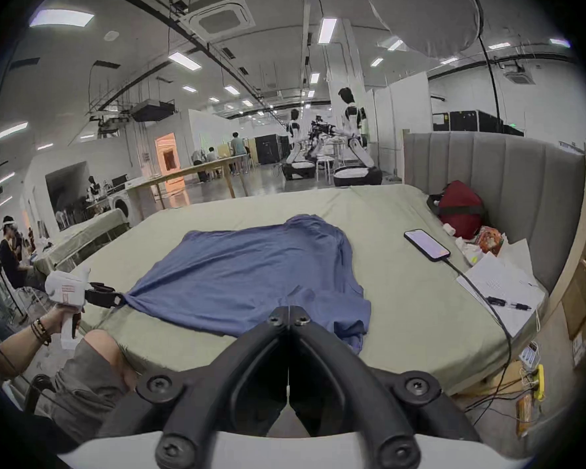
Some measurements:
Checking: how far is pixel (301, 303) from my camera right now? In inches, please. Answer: 14
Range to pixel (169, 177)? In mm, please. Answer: 1921
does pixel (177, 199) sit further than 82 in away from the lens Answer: yep
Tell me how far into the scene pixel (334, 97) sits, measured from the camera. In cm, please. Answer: 474
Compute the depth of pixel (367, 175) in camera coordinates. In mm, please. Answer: 2340
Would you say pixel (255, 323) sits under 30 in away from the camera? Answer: yep
